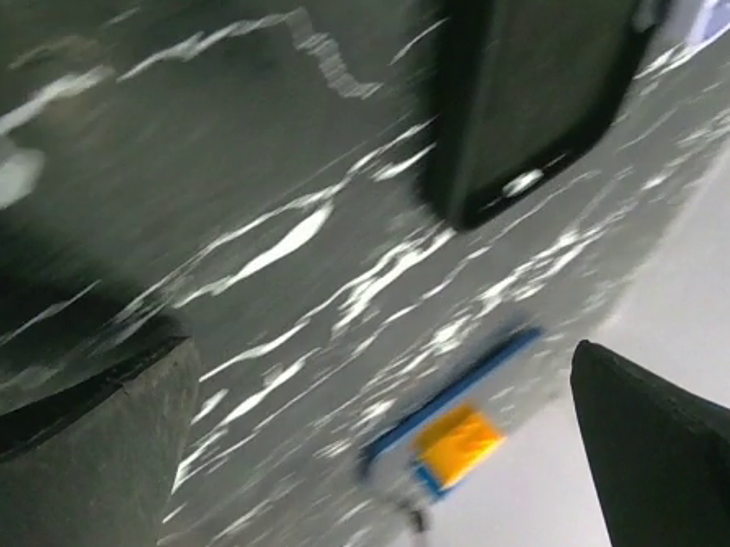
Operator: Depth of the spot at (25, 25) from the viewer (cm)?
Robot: Roughly 7.9cm from the viewpoint.
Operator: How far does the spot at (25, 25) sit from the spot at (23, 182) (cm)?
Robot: It's about 2.4cm.
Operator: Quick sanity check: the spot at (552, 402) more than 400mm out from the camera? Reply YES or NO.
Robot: YES
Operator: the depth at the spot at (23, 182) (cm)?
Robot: Approximately 9.4cm.
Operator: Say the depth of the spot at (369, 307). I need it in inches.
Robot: The camera is 8.4in from the spot at (369, 307).
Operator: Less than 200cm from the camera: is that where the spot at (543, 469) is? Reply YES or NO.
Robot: YES
